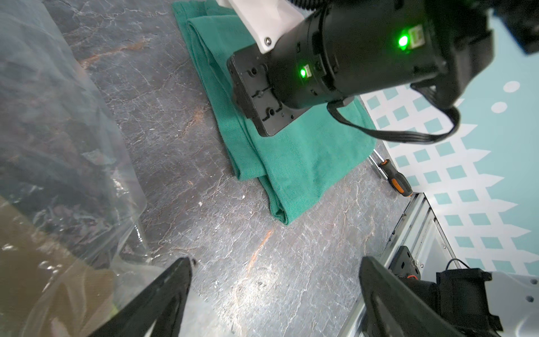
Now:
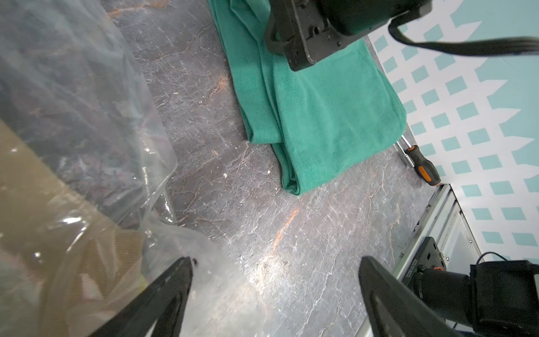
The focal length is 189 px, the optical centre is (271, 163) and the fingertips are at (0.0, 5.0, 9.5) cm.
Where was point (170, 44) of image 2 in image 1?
[147, 83]
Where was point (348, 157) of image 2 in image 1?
[327, 180]
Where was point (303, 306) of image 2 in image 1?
[278, 325]
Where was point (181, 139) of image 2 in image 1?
[157, 172]
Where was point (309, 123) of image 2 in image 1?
[290, 158]
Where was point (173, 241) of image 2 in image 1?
[142, 277]
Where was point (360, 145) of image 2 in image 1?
[337, 166]
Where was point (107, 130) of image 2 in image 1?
[78, 181]
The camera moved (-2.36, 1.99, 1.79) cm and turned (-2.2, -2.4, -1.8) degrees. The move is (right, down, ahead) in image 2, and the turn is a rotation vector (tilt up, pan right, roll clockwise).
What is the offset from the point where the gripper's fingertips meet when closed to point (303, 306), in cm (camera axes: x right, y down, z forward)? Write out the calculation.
Match in image 1: (278, 325)
Lens distortion: small
With the camera's turn undone = (278, 325) rotated by (2.2, 2.4, 1.8) degrees = (281, 313)
Shift in x = 281 − 303 = -22 px
Pixels from centre = 281 − 271 = 10 px
Depth = (focal length × move right − pixels from centre × move ahead) ÷ shift = (189 × (-2.36) − 10 × 1.79) ÷ (-22) = (-446.04 − 17.9) ÷ (-22) = -463.94 ÷ (-22) = 21.1 cm
Right of the camera ≈ 3.6 cm
Down from the camera ≈ 15.0 cm
Offset = (right, down, depth) − fingertips = (3.6, 15.0, 21.1) − (0.0, 5.0, 9.5) = (3.6, 10.0, 11.6) cm
Between the fingers? no
